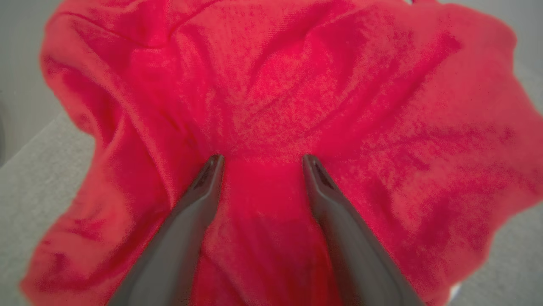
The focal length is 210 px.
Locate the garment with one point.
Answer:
(382, 106)

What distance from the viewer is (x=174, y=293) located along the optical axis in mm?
55

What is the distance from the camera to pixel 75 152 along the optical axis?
11.7 cm

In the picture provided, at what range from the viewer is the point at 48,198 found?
0.109 meters

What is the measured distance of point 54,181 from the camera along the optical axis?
0.112 m

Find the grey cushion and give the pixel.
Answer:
(25,178)

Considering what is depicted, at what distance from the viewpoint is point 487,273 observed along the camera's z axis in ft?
0.298
